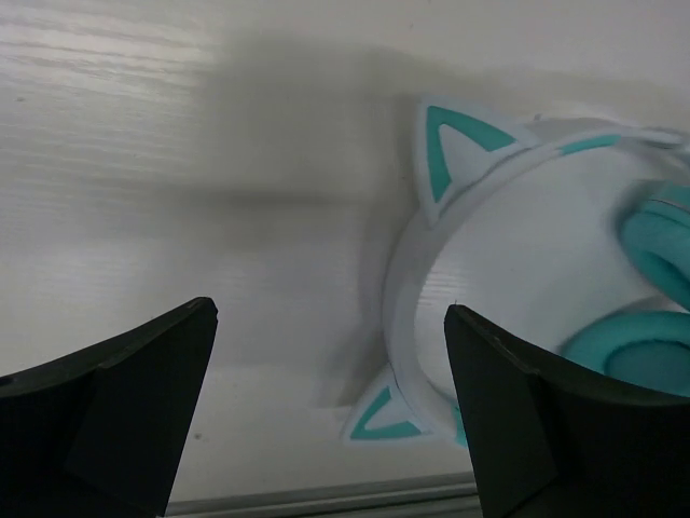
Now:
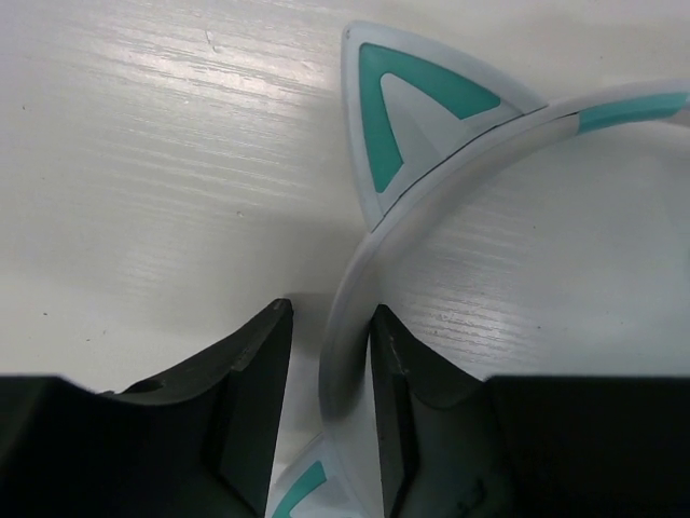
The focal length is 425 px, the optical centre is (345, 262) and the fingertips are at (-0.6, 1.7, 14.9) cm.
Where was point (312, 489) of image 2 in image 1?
[381, 406]
